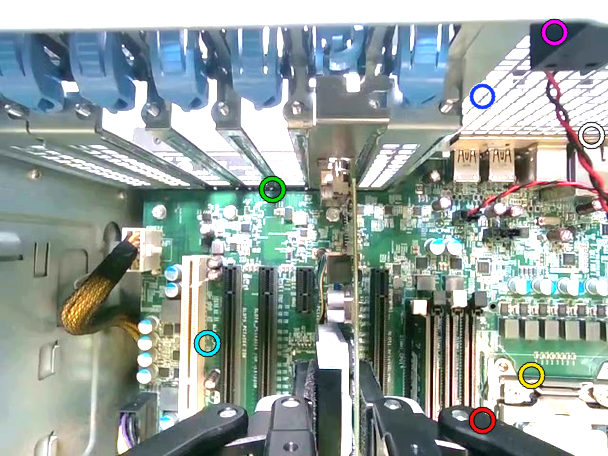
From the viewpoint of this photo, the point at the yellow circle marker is 201 mm away.
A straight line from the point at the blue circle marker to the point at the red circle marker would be 104 mm long.
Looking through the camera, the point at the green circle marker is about 215 mm away.
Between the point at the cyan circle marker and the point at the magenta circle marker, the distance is 201 mm.
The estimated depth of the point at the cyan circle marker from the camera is 211 mm.
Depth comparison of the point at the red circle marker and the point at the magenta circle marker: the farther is the point at the red circle marker.
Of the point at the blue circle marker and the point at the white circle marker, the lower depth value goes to the point at the blue circle marker.
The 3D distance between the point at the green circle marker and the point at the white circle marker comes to 157 mm.
